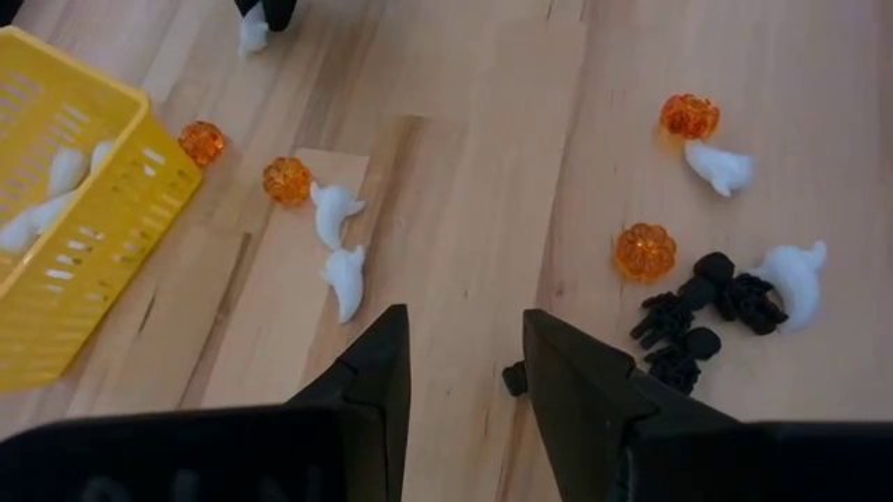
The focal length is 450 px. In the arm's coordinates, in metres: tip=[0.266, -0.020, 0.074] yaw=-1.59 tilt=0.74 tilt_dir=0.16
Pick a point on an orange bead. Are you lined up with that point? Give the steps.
Orange bead: pixel (646, 246)
Spot straight below the gripper: (505, 374)
Offset right in the picture ≈ 0.058 m
Offset up in the picture ≈ 0.046 m
Picture right, in the arm's axes = (cos(yaw), sin(yaw)) = (cos(-1.59), sin(-1.59)) = (-0.019, -1.000)
Picture up, in the arm's axes = (-sin(yaw), cos(yaw)) = (1.000, -0.019)
Move = offset right * picture right + offset up * picture up = 0.058 * (-0.019, -1.000) + 0.046 * (1.000, -0.019) = (0.045, -0.059) m
Target = tip + move = (0.266, -0.020) + (0.045, -0.059) = (0.311, -0.079) m
Length of the move = sqrt(0.045^2 + (-0.059)^2) = 0.074 m
Lined up (within 0.02 m)? 0.074 >= 0.02, so no
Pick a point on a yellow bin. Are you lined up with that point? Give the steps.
Yellow bin: pixel (66, 106)
Spot straight below the gripper: (505, 374)
Offset right in the picture ≈ -0.233 m
Offset up in the picture ≈ 0.144 m
Picture right, in the arm's axes = (cos(yaw), sin(yaw)) = (cos(-1.59), sin(-1.59)) = (-0.019, -1.000)
Picture up, in the arm's axes = (-sin(yaw), cos(yaw)) = (1.000, -0.019)
Move = offset right * picture right + offset up * picture up = -0.233 * (-0.019, -1.000) + 0.144 * (1.000, -0.019) = (0.148, 0.230) m
Target = tip + move = (0.266, -0.020) + (0.148, 0.230) = (0.414, 0.210) m
Length of the move = sqrt(0.148^2 + 0.230^2) = 0.274 m
Lined up (within 0.02 m)? 0.274 >= 0.02, so no
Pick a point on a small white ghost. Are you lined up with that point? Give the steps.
Small white ghost: pixel (720, 166)
Spot straight below the gripper: (505, 374)
Offset right in the picture ≈ 0.091 m
Offset up in the picture ≈ 0.078 m
Picture right, in the arm's axes = (cos(yaw), sin(yaw)) = (cos(-1.59), sin(-1.59)) = (-0.019, -1.000)
Picture up, in the arm's axes = (-sin(yaw), cos(yaw)) = (1.000, -0.019)
Move = offset right * picture right + offset up * picture up = 0.091 * (-0.019, -1.000) + 0.078 * (1.000, -0.019) = (0.076, -0.092) m
Target = tip + move = (0.266, -0.020) + (0.076, -0.092) = (0.342, -0.112) m
Length of the move = sqrt(0.076^2 + (-0.092)^2) = 0.119 m
Lined up (within 0.02 m)? 0.119 >= 0.02, so no
